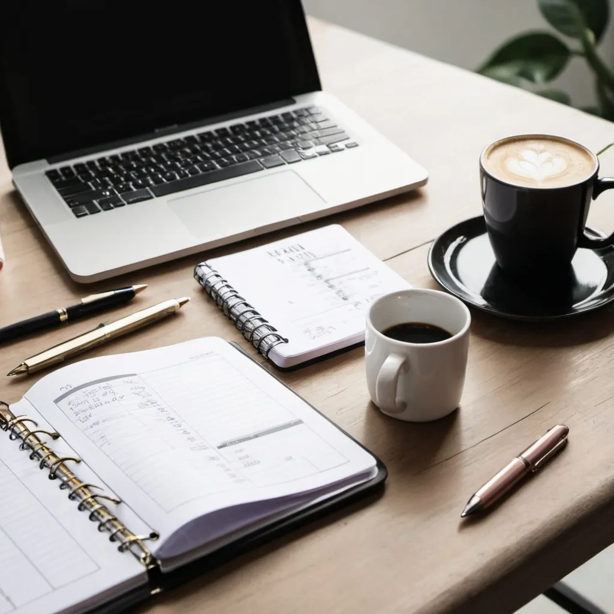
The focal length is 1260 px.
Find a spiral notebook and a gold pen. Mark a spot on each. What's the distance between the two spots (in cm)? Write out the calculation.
Spiral notebook: pixel (299, 292), depth: about 93.8 cm
Gold pen: pixel (99, 336), depth: about 90.4 cm
Gap across the image: about 14.7 cm
Depth gap = 93.8 - 90.4 = 3.4 cm
Distance = sqrt(gap across the image^2 + depth gap^2) = sqrt(14.7^2 + 3.4^2) = 15.1 cm
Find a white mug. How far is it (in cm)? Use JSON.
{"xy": [416, 363], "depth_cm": 79.3}
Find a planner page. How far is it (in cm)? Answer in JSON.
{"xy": [198, 438], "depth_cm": 79.5}
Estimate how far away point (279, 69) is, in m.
1.20
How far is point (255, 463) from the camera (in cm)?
77.5
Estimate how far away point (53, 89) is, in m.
1.10
